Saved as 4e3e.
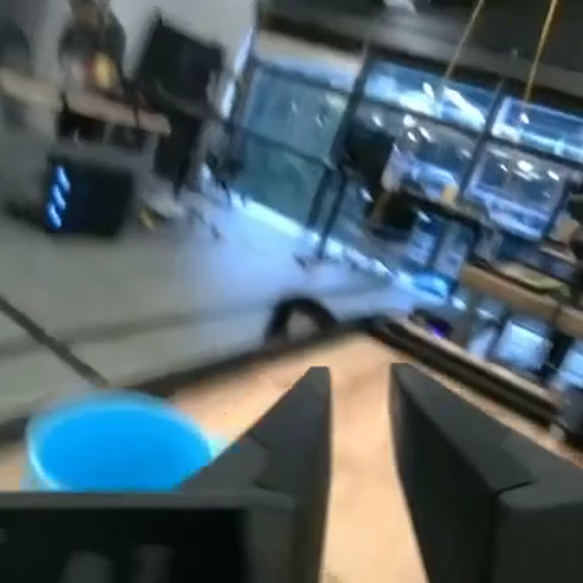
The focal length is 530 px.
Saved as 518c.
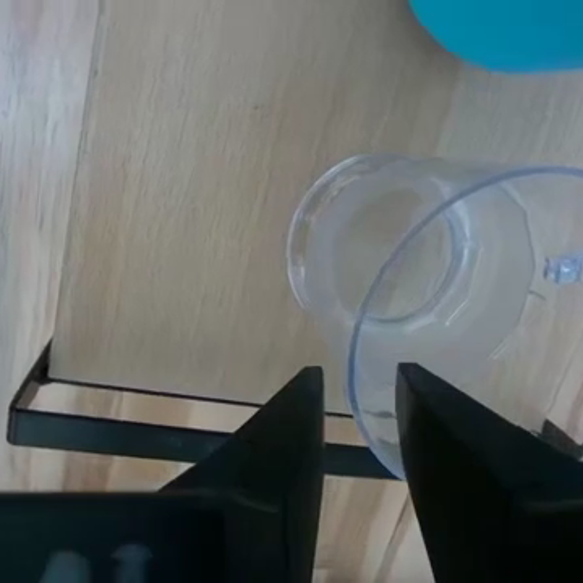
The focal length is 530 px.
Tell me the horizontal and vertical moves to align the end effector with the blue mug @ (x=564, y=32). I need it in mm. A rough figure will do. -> right 43 mm, then up 70 mm
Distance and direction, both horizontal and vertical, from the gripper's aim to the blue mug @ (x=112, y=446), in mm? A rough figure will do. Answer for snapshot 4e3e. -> left 118 mm, then down 118 mm
